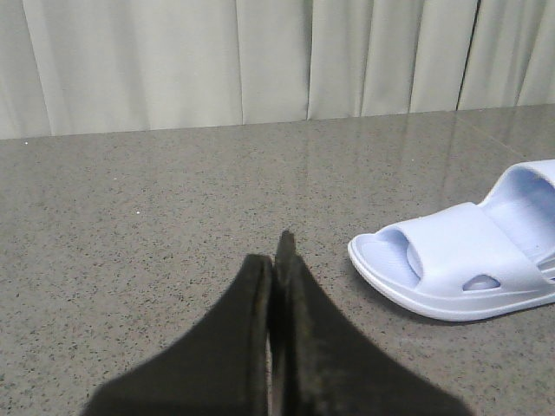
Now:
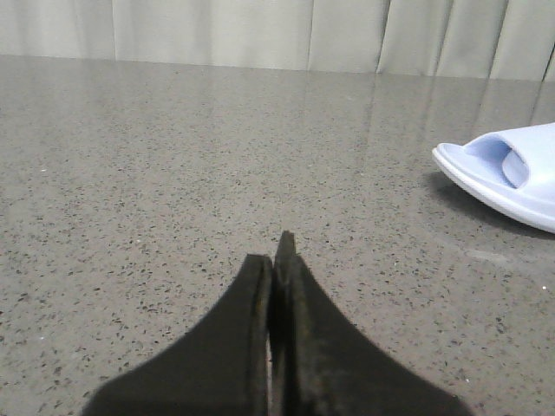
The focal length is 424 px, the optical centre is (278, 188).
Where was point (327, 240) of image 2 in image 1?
hidden
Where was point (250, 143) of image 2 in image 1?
[189, 240]
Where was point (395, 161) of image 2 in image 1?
[321, 245]
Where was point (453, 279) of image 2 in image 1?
hidden
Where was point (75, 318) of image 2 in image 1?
out of view
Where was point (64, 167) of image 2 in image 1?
[14, 305]
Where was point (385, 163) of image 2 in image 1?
[312, 249]
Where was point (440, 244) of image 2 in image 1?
hidden
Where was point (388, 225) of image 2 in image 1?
hidden
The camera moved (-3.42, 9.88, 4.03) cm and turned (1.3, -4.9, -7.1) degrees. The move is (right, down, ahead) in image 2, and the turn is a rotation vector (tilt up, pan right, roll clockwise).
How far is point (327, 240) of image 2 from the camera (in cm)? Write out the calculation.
Same point in image 1: hidden, so can't triangulate
Depth by eye ≈ 26.9 cm
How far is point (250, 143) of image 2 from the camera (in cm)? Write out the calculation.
Same point in image 1: (189, 240)
Lens distortion: small
Corrected for the turn = (189, 240) rotated by (-1.3, 4.9, 7.1) degrees = (220, 240)
Shift in y = 240 − 143 = 97 px
Pixels from centre = 240 − 188 = 52 px
Depth = (focal length × move down − pixels from centre × move ahead) / shift = (424 × 9.88 − 52 × 4.03) / 97 = (4189.12 − 209.56) / 97 = 3979.56 / 97 = 41.0 cm
